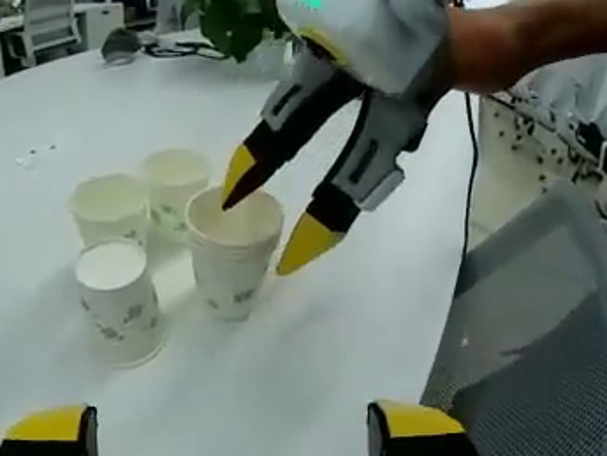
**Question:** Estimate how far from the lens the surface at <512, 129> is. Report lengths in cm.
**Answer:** Estimated at 407.2 centimeters.

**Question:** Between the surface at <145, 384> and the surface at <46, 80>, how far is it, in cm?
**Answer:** About 91.7 centimeters, straight-line.

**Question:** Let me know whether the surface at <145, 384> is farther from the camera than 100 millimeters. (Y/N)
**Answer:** Y

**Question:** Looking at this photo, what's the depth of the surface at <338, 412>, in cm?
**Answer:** It's roughly 27.2 centimeters from the lens.

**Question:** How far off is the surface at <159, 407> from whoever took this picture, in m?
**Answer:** 0.243 meters or so.

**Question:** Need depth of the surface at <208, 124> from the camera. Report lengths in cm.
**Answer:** About 62.9 centimeters from the camera.

